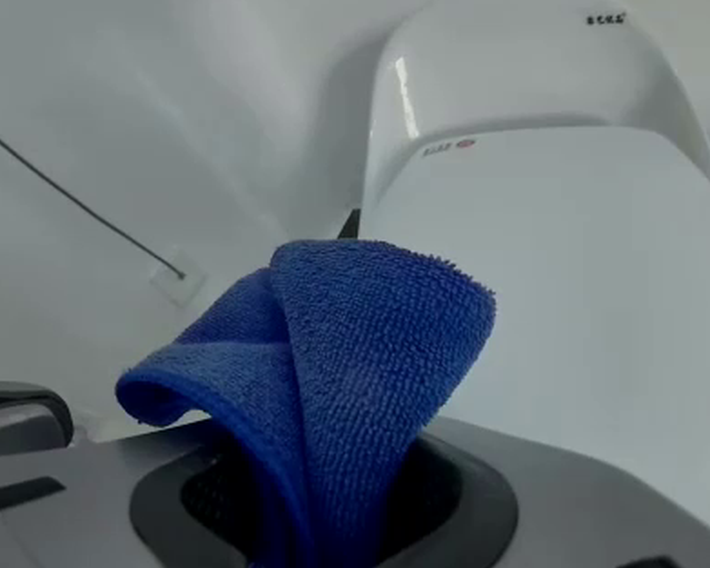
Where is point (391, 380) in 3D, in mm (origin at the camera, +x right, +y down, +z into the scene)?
(9, 25, 68)

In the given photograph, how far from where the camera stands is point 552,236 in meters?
0.199

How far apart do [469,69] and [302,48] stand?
523 mm

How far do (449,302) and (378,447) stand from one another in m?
0.042

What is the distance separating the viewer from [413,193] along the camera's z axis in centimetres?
29.0

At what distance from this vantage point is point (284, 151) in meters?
0.728

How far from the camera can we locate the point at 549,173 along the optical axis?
0.228 m

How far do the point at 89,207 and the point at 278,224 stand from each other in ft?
1.516

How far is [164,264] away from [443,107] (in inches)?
21.04

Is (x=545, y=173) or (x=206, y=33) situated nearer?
(x=545, y=173)

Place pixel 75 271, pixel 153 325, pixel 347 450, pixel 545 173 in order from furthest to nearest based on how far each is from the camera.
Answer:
1. pixel 153 325
2. pixel 75 271
3. pixel 545 173
4. pixel 347 450

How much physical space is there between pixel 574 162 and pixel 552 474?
0.290 metres

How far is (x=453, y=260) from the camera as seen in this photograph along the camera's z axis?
0.229 meters

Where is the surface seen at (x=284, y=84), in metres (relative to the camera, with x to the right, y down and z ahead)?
(-0.194, -0.575, 0.661)

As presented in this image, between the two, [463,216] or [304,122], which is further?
[304,122]

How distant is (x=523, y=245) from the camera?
0.206 meters

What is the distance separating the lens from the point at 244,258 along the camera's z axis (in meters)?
0.618

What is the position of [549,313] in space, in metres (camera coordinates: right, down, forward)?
(0.137, 0.021, 0.174)

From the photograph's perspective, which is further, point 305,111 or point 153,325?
point 305,111

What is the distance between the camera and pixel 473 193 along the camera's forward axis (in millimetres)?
253

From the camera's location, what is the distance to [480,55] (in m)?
0.266

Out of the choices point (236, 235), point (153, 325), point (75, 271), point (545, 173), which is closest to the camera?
point (545, 173)

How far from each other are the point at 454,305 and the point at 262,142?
0.754m
